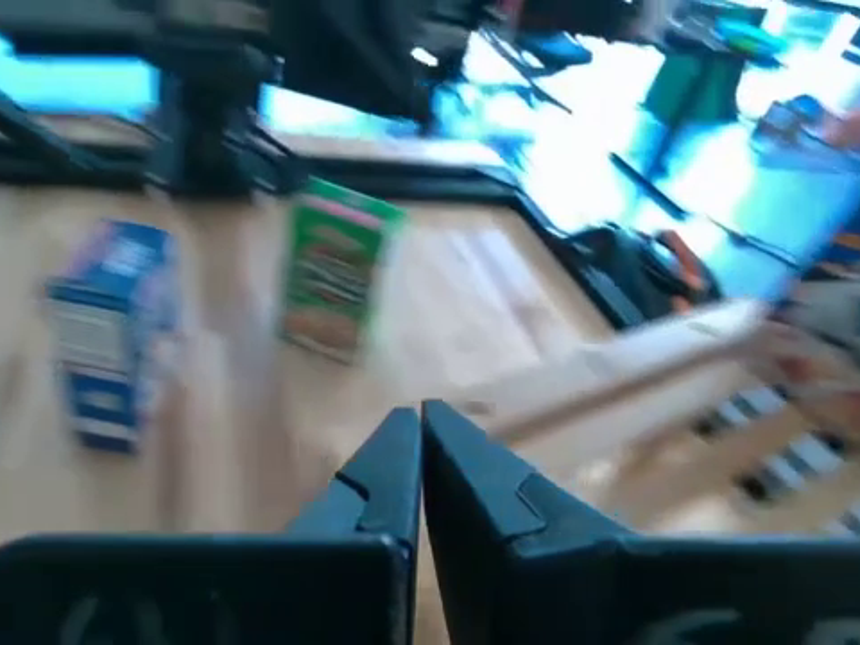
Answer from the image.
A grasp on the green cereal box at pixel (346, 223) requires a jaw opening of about 0.06 m.
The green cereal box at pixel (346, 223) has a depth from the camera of 0.39 m.
